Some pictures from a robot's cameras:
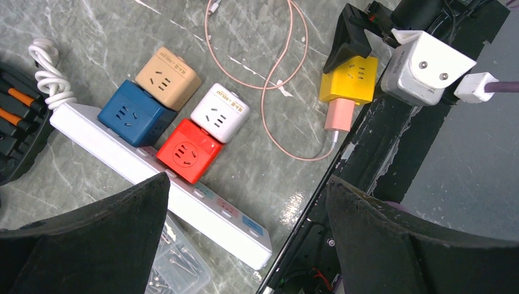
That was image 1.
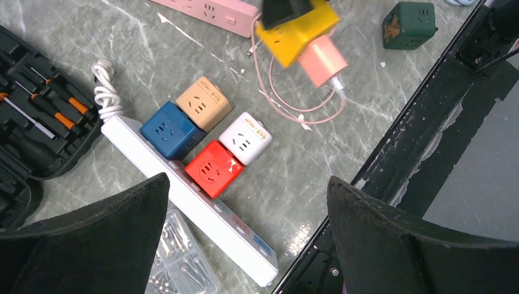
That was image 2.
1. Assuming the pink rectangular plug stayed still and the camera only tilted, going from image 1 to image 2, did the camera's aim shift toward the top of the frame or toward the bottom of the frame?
toward the bottom of the frame
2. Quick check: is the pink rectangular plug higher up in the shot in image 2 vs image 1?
yes
